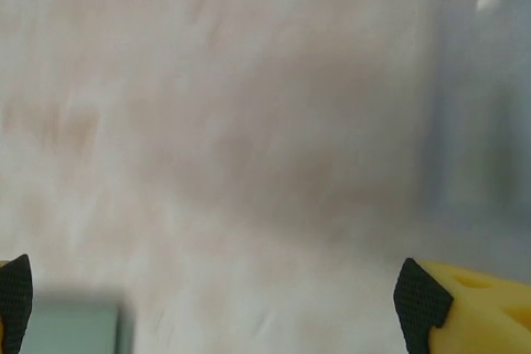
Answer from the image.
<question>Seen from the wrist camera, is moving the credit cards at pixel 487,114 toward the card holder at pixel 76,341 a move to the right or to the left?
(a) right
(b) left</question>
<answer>(b)</answer>
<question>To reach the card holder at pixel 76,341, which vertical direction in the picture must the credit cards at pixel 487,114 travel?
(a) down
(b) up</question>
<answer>(a)</answer>
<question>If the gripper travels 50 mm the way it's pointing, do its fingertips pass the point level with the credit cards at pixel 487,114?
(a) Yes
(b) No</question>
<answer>(b)</answer>
